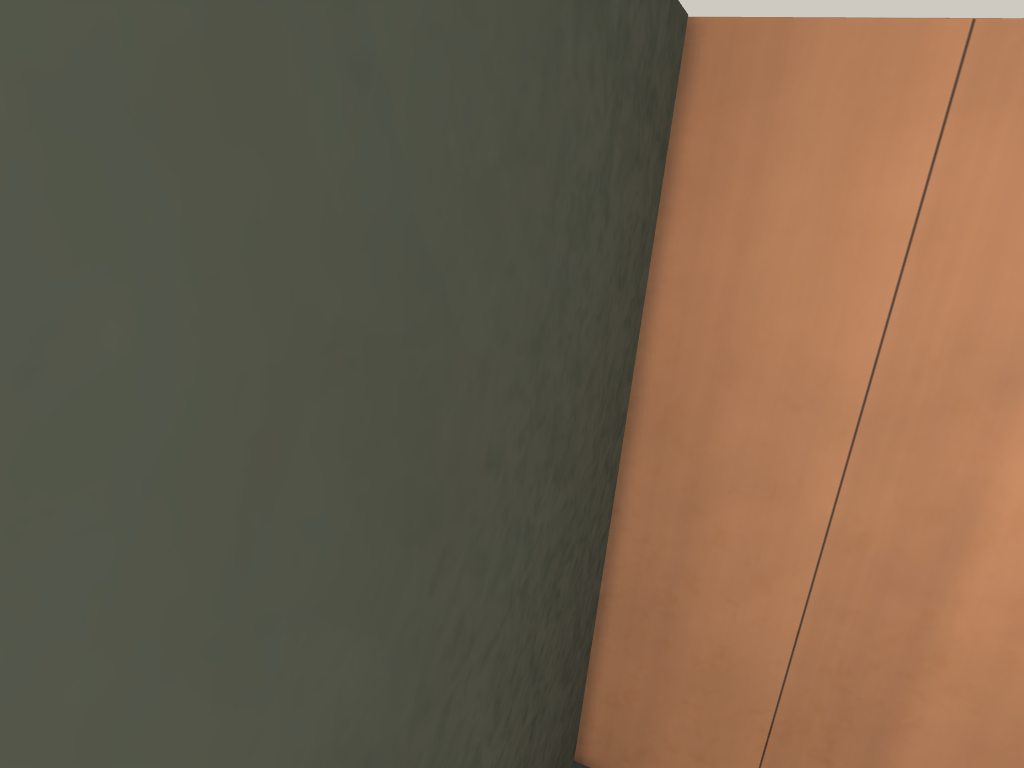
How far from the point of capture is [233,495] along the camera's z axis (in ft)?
1.133

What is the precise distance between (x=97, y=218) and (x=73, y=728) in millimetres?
222

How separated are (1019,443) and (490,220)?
113.6 centimetres

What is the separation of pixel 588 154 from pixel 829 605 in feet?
3.713

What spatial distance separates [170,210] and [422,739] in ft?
1.986

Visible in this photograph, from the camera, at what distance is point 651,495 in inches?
58.13

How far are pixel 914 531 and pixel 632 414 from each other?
59.8 cm

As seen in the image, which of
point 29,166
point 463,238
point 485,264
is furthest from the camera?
point 485,264

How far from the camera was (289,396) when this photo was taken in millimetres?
371

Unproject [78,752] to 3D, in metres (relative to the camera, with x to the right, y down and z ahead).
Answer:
(-0.195, 0.166, 0.289)

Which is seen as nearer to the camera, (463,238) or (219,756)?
(219,756)

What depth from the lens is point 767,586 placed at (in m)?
1.427

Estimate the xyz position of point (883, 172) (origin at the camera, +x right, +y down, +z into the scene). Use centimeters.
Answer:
(65.2, -37.1, 112.6)

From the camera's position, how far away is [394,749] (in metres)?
0.615

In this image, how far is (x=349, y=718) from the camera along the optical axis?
1.700ft

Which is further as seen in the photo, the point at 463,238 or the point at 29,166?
the point at 463,238

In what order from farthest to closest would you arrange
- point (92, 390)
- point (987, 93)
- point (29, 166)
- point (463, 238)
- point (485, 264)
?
point (987, 93) → point (485, 264) → point (463, 238) → point (92, 390) → point (29, 166)

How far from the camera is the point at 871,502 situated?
1.290 m

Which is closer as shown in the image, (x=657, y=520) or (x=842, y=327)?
(x=842, y=327)

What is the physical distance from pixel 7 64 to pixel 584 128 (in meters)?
0.632

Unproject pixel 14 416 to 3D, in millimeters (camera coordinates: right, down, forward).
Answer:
(-182, 12, 234)

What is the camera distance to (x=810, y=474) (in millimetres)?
1322

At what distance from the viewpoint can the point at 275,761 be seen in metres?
0.434
